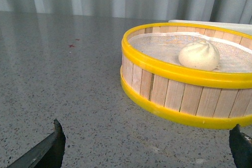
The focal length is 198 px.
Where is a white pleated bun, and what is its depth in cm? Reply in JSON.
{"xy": [199, 55], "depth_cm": 27.1}
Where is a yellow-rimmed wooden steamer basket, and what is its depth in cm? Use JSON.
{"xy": [187, 96], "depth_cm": 20.8}
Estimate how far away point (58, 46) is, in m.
0.431
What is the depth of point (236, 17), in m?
0.694
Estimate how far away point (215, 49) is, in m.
0.280
